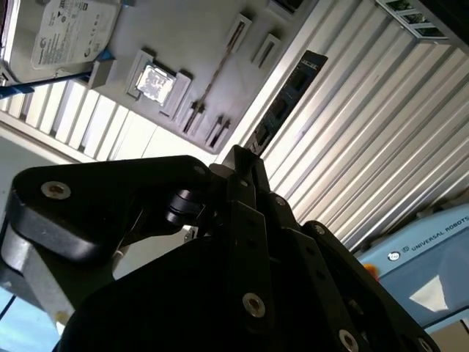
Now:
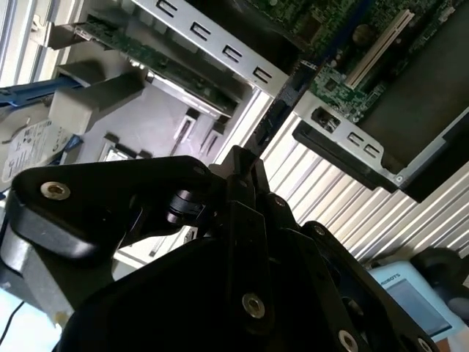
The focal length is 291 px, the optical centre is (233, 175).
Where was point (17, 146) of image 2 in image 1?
[50, 18]
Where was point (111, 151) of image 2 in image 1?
[148, 67]
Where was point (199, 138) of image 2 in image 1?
[251, 49]
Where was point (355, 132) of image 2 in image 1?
out of view
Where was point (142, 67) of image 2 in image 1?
out of view
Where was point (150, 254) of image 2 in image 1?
hidden
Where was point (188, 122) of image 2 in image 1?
[242, 24]
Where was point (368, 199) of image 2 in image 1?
[434, 130]
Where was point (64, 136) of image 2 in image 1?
[96, 40]
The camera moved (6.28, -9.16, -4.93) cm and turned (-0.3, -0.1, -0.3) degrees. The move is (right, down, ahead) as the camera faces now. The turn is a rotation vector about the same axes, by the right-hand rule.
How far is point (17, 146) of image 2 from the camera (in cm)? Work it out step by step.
Same point in image 1: (50, 18)
Lens distortion: small
Without the rotation = (50, 18) rotated by (0.3, 0.1, 0.3) degrees = (51, 15)
Shift in y = 15 − 146 = -131 px
Pixels from centre = 15 − 175 = -160 px
Depth = (focal length × move down − pixels from centre × move ahead) ÷ shift = (291 × (-9.16) − (-160) × (-4.93)) ÷ (-131) = (-2665.56 − 788.8) ÷ (-131) = -3454.36 ÷ (-131) = 26.4 cm
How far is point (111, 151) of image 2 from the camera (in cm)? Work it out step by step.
Same point in image 1: (148, 67)
Lens distortion: small
Without the rotation = (148, 67) rotated by (0.3, 0.1, 0.3) degrees = (149, 65)
Shift in y = 65 − 151 = -86 px
Pixels from centre = 65 − 175 = -110 px
Depth = (focal length × move down − pixels from centre × move ahead) ÷ shift = (291 × (-9.16) − (-110) × (-4.93)) ÷ (-86) = (-2665.56 − 542.3) ÷ (-86) = -3207.86 ÷ (-86) = 37.3 cm
